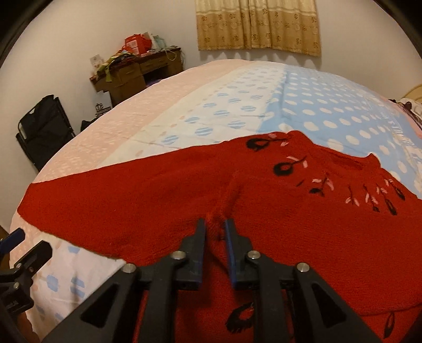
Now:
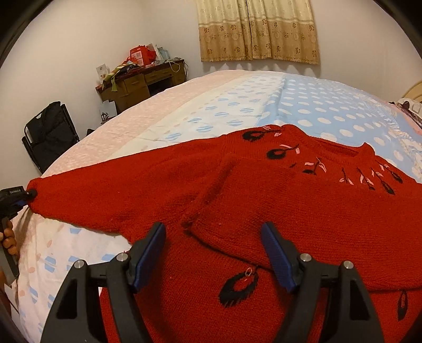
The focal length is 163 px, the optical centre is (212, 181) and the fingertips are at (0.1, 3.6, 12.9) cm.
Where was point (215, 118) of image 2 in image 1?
[215, 118]
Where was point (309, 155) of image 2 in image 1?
[316, 169]
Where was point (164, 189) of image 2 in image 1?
[163, 210]
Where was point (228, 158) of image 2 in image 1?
[236, 179]
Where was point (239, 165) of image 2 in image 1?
[248, 187]
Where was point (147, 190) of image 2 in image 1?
[145, 211]
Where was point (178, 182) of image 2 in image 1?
[178, 202]
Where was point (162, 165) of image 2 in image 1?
[159, 179]
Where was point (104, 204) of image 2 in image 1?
[100, 222]
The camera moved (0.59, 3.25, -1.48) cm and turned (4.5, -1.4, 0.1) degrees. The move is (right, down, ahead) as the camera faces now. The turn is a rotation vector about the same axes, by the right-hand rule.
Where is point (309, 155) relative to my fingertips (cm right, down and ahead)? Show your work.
Match in image 1: (316, 169)
Lens distortion: too large to triangulate
Depth by eye ~ 17.5 cm
Right of the camera ~ 12.1 cm
Down from the camera ~ -3.3 cm
Offset = (right, down, depth) - fingertips = (12.1, -3.3, 17.5) - (0.1, 3.6, 12.9) = (12.0, -6.9, 4.6) cm
Between the fingers? no
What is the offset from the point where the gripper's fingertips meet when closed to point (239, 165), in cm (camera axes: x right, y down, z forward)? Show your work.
Match in image 1: (248, 187)
Lens distortion: small
With the camera's turn undone = (248, 187) rotated by (-4.5, 1.4, -0.1) degrees = (252, 200)
Shift in y = 200 - 165 = 35 px
Pixels from centre = 200 - 181 = 19 px
Depth = (focal length * move down - pixels from centre * move ahead) / shift = (163 * 3.25 - 19 * (-1.48)) / 35 = (529.75 - (-28.12)) / 35 = 557.87 / 35 = 15.9 cm
Right of the camera = (x - centre x) * depth / focal length = (239 - 212) * 15.9 / 163 = 2.6 cm
Down from the camera = (y - centre y) * depth / focal length = (165 - 181) * 15.9 / 163 = -1.6 cm
Offset = (right, down, depth) - fingertips = (2.6, -1.6, 15.9) - (0.1, 3.6, 12.9) = (2.5, -5.2, 3.0) cm
Between the fingers? no
